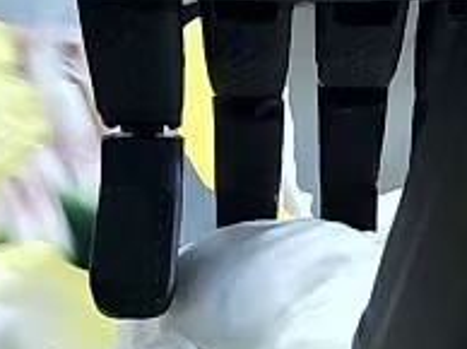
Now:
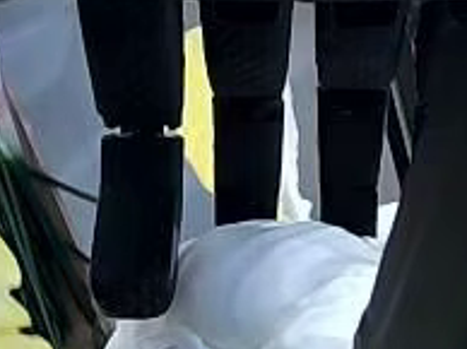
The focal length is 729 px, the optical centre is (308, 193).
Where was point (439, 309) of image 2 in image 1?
on the gripper
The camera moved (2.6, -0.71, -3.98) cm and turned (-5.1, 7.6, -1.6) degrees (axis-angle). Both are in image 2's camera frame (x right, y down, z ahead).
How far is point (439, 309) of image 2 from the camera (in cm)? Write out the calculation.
In image 1: it moves with the camera, so can't triangulate
Depth ≈ 6.2 cm
